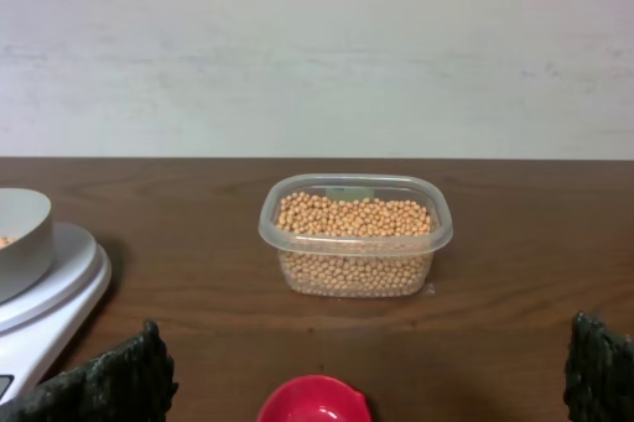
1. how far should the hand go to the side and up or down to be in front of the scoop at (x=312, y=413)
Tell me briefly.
Roughly 2.9 cm to the left and 13.3 cm down.
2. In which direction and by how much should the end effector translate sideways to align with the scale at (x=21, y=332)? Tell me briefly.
Approximately 23.4 cm to the left.
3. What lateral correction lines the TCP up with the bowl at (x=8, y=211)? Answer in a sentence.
I'd say 28.7 cm to the left.
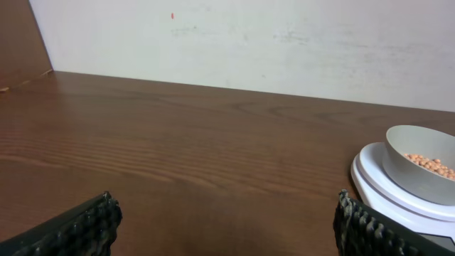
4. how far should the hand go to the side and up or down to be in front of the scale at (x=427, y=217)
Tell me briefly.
Roughly 23.2 cm to the right and 13.9 cm down.
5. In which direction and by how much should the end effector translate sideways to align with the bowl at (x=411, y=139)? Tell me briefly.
Approximately 26.3 cm to the right.
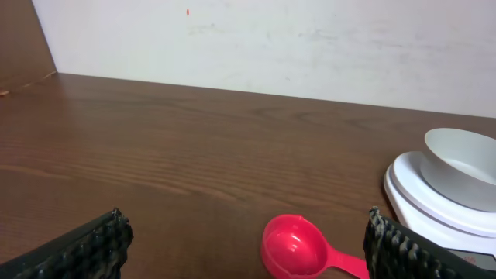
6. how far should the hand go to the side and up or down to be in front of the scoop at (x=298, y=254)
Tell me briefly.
Roughly 5.0 cm to the right and 14.1 cm down.
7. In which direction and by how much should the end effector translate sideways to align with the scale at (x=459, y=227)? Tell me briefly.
Approximately 22.5 cm to the right.
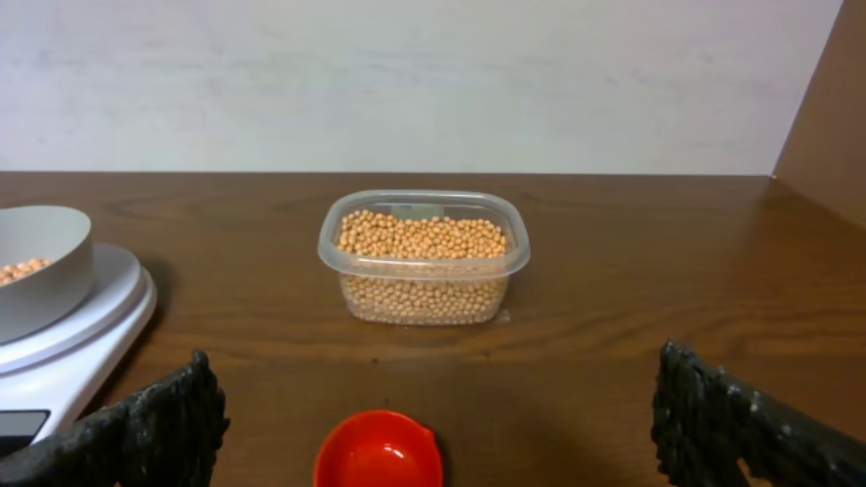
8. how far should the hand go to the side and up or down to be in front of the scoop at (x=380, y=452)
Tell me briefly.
Roughly 2.7 cm to the left and 13.4 cm down.
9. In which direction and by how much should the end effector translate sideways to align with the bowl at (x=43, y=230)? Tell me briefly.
Approximately 28.7 cm to the left.
